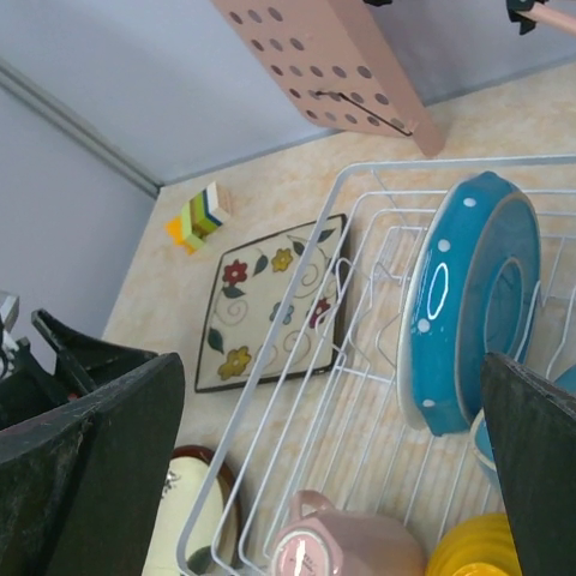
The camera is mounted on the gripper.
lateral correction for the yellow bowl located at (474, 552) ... Right
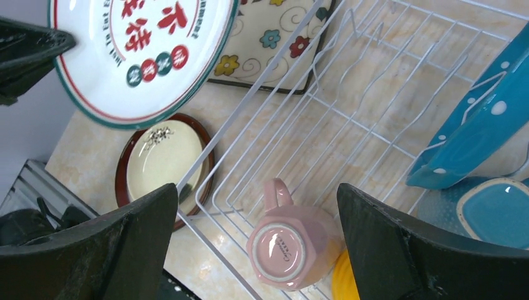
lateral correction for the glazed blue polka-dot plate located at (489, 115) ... Right
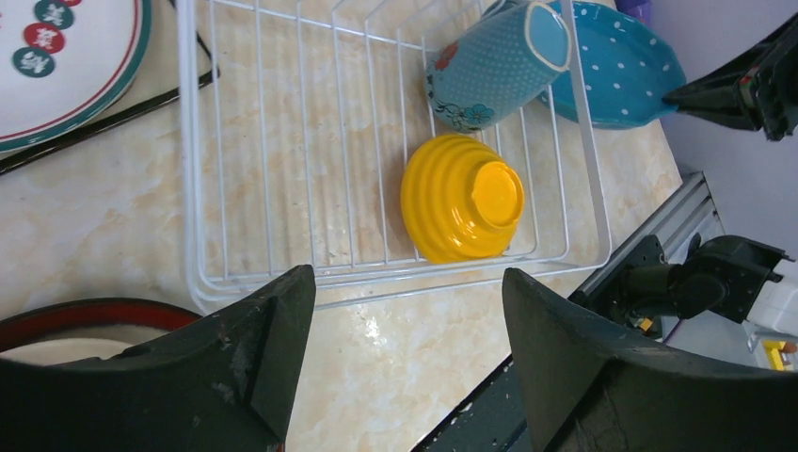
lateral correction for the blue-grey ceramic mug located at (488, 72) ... Right
